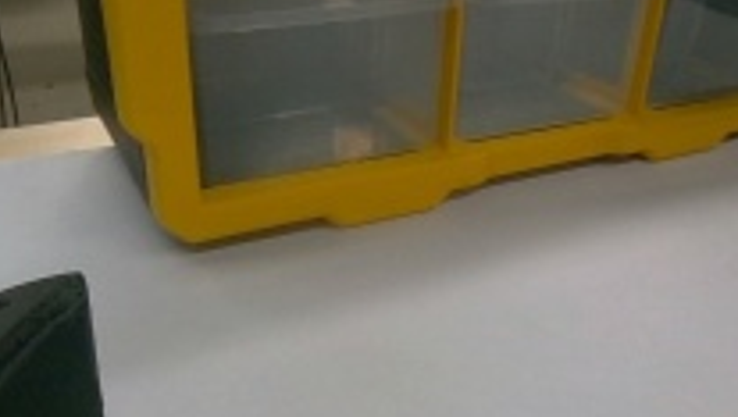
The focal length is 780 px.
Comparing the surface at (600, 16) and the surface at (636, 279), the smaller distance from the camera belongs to the surface at (636, 279).
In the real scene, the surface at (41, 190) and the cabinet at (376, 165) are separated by 0.162 m, point to point.
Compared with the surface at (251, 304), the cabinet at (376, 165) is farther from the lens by 0.056 m.
